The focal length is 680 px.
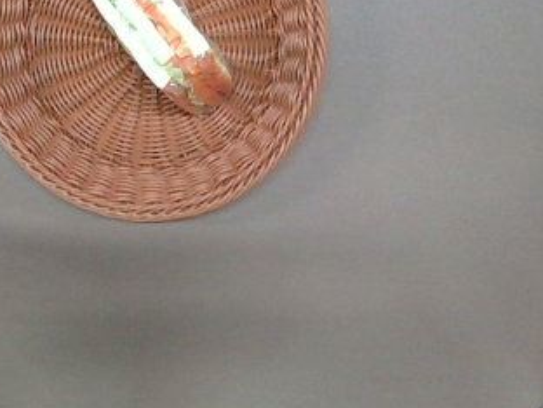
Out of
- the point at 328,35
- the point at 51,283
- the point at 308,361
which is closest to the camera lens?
the point at 328,35

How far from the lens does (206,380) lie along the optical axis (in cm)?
67.3

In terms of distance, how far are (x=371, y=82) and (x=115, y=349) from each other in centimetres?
35.3

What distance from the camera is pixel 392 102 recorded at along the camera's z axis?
630 mm

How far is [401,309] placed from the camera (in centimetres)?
67.5

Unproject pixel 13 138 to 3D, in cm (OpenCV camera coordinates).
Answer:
(-22.0, -5.6, 55.5)

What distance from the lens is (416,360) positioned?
0.688 m

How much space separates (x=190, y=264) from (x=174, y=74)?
22.2cm

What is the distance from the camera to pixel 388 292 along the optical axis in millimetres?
670

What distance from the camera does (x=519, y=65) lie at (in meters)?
0.634

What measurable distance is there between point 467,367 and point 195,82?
400mm

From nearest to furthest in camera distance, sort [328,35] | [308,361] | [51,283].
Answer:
[328,35] → [51,283] → [308,361]

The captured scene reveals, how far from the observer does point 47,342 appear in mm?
649

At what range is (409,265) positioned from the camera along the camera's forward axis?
666 mm

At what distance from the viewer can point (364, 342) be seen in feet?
2.228

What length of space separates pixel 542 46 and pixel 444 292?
9.48 inches

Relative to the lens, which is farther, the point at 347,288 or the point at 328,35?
the point at 347,288

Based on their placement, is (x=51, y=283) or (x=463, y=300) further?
(x=463, y=300)

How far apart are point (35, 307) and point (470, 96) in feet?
1.494

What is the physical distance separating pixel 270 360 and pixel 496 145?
0.970 feet

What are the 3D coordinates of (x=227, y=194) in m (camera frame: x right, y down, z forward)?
(-0.039, -0.008, 0.580)

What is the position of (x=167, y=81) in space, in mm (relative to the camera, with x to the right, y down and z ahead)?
(-75, -87, 480)

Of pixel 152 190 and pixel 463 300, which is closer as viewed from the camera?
pixel 152 190
